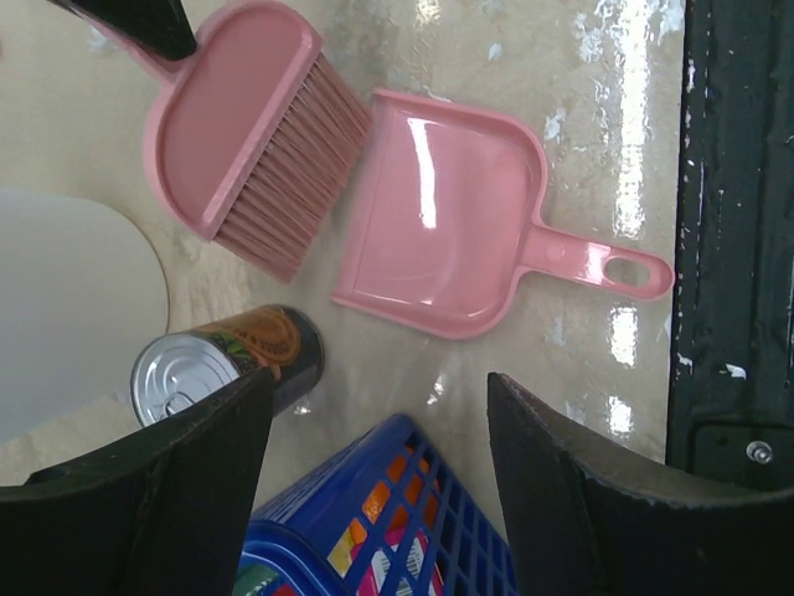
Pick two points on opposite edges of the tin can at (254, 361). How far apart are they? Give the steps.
True span ≈ 12.3 cm
Edges: (132, 372), (324, 355)
Apparent span = √((324 − 132)² + (372 − 355)²) = 193 px
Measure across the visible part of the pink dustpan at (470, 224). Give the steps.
True span ≈ 20.4 cm
Edges: (356, 201), (669, 266)
Apparent span = √((669 − 356)² + (266 − 201)²) = 320 px
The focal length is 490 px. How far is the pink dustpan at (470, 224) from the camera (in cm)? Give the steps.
Depth = focal length × true span / apparent span = 490 × 20.4 / 320 = 31.2 cm
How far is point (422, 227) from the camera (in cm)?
32.7
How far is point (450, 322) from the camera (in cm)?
33.2
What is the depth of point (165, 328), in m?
0.382
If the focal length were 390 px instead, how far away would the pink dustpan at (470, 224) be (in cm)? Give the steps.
Depth = focal length × true span / apparent span = 390 × 20.4 / 320 = 24.9 cm
